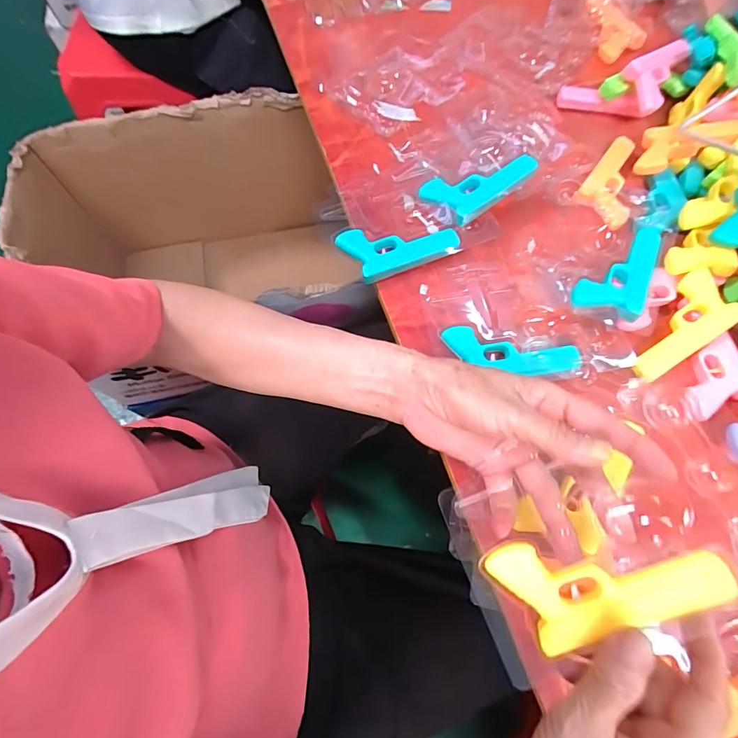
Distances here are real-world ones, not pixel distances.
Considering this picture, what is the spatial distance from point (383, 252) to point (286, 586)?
1.092 feet

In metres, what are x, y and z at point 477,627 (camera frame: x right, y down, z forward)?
(0.112, 0.266, 0.434)

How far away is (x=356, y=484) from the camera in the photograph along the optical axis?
3.235 feet

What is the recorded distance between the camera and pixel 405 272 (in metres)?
0.435

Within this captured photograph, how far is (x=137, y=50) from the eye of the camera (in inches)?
31.51

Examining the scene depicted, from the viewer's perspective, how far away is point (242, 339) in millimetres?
334

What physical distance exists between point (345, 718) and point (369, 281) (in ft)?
1.402

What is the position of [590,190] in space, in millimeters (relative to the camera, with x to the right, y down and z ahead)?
(243, -195, 459)

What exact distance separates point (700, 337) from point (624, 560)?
25.8 centimetres

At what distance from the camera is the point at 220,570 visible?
30.6cm

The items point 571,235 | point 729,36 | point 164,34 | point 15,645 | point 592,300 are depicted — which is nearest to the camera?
point 15,645

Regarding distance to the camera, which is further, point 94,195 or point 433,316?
point 94,195

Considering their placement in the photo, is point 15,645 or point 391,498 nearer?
point 15,645

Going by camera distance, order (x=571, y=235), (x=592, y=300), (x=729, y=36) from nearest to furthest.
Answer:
(x=592, y=300)
(x=571, y=235)
(x=729, y=36)

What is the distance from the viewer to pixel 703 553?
22.7cm

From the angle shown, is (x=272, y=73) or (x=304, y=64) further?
(x=272, y=73)

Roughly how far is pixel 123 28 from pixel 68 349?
0.829 m

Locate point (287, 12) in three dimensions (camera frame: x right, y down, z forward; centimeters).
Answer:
(-11.9, -51.9, 61.0)

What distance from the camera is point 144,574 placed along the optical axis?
243mm

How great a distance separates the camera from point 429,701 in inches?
16.63

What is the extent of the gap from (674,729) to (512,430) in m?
0.162

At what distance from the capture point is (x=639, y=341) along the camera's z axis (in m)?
0.406

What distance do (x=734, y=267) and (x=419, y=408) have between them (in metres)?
0.365
